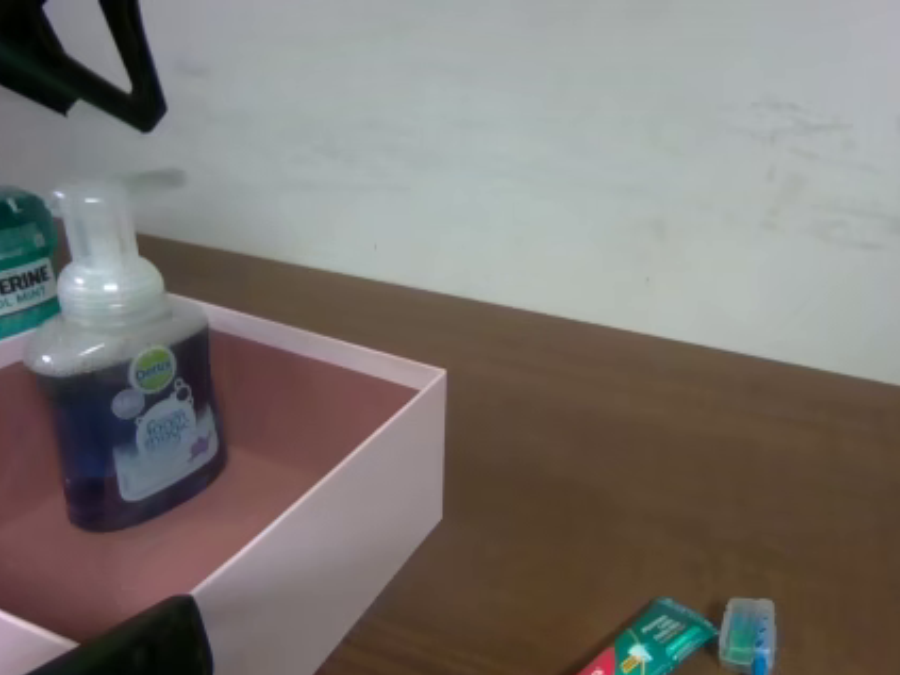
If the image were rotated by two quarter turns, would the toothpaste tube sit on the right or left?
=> left
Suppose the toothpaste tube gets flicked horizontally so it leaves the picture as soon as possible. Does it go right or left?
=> right
